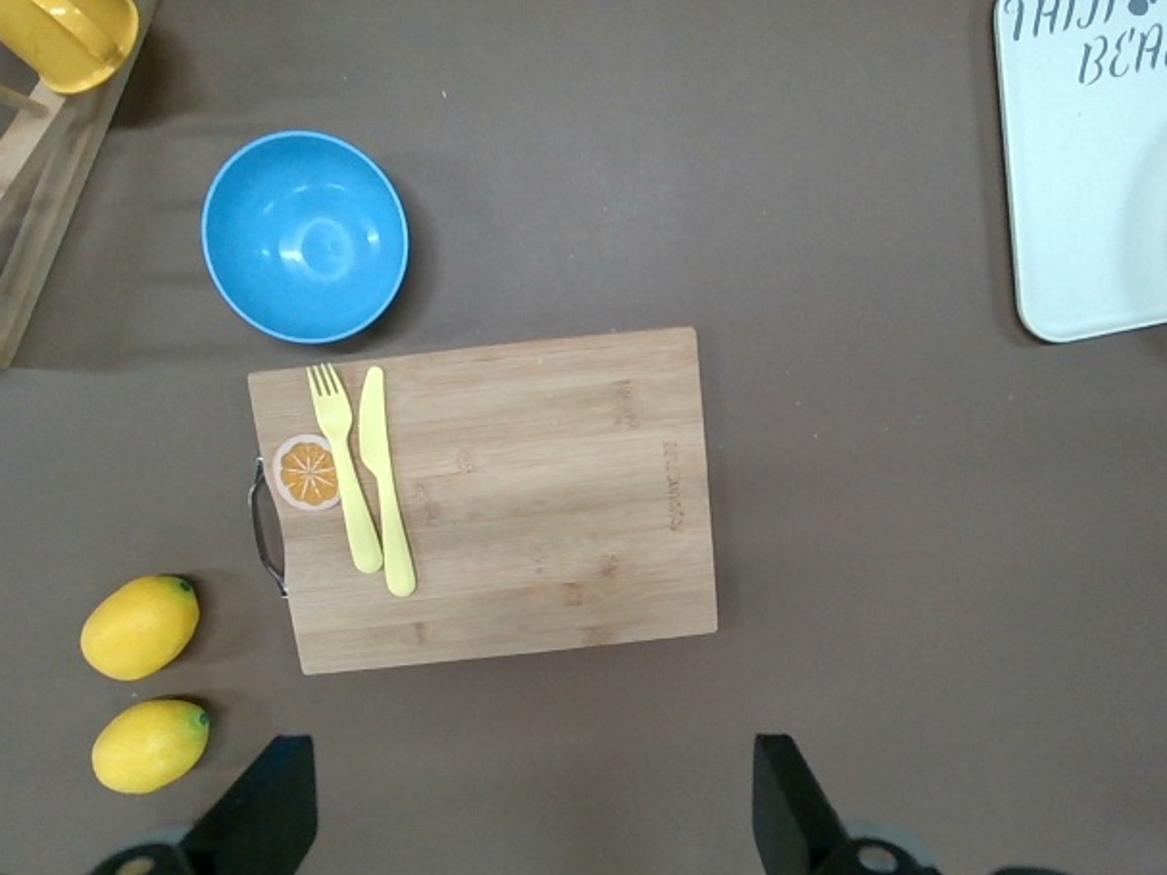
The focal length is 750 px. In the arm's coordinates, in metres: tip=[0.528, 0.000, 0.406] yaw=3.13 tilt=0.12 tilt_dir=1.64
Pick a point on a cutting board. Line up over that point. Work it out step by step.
Cutting board: at (548, 460)
Where the gripper would land: (563, 442)
Gap right in the picture ~ -0.011 m
Gap up in the picture ~ -0.013 m
Picture right, in the arm's axes = (cos(yaw), sin(yaw)) = (cos(3.13), sin(3.13)) = (-1.000, 0.012)
Picture up, in the arm's axes = (-sin(yaw), cos(yaw)) = (-0.012, -1.000)
Move = gap right * picture right + gap up * picture up = -0.011 * (-1.000, 0.012) + (-0.013) * (-0.012, -1.000) = (0.011, 0.013) m
New position = tip + move = (0.528, 0.000) + (0.011, 0.013) = (0.539, 0.013) m
Distance to move = sqrt(0.011**2 + 0.013**2) = 0.017 m
Already lined up (within 0.02 m)? 0.017 < 0.02, so yes
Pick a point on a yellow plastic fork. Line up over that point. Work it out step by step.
Yellow plastic fork: at (335, 414)
Where the gripper would land: (563, 442)
Gap right in the picture ~ -0.164 m
Gap up in the picture ~ 0.026 m
Picture right, in the arm's axes = (cos(yaw), sin(yaw)) = (cos(3.13), sin(3.13)) = (-1.000, 0.012)
Picture up, in the arm's axes = (-sin(yaw), cos(yaw)) = (-0.012, -1.000)
Move = gap right * picture right + gap up * picture up = -0.164 * (-1.000, 0.012) + 0.026 * (-0.012, -1.000) = (0.164, -0.028) m
New position = tip + move = (0.528, 0.000) + (0.164, -0.028) = (0.692, -0.028) m
Distance to move = sqrt(0.164**2 + (-0.028)**2) = 0.166 m
Already lined up (within 0.02 m)? 0.166 >= 0.02, so no
